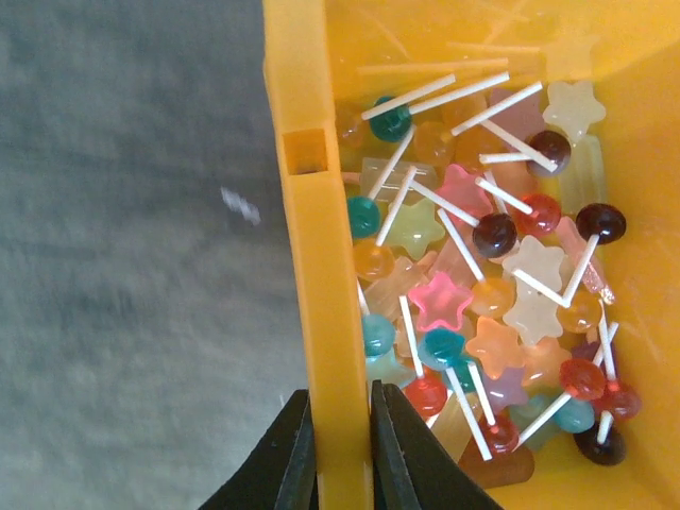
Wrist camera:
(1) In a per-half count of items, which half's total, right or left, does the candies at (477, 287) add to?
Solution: Right.
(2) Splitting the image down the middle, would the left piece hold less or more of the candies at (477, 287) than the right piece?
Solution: Less.
